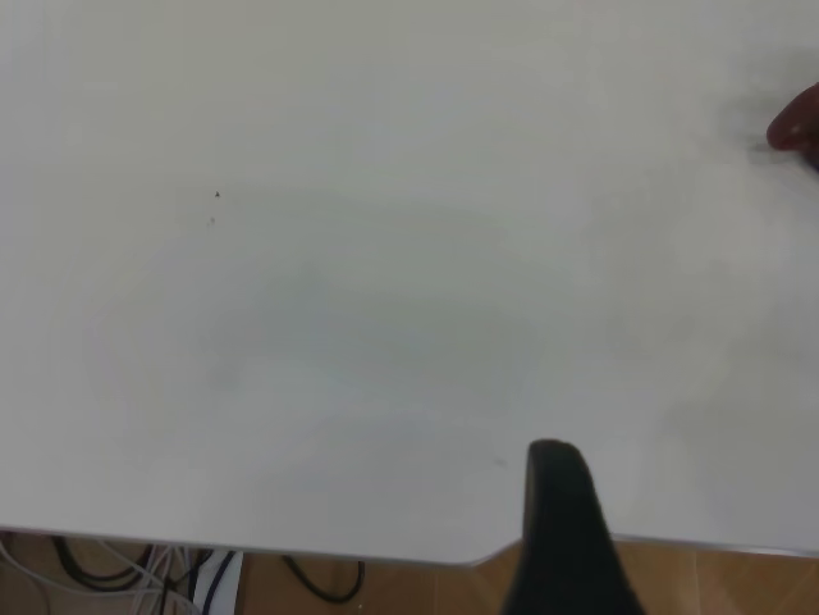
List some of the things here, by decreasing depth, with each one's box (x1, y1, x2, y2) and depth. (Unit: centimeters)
white cable: [174, 547, 191, 574], 130.1 cm
black cable: [52, 537, 152, 593], 128.8 cm

